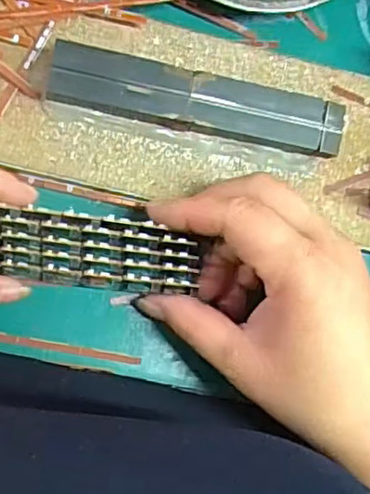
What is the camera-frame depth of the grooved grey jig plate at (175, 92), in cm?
29.8
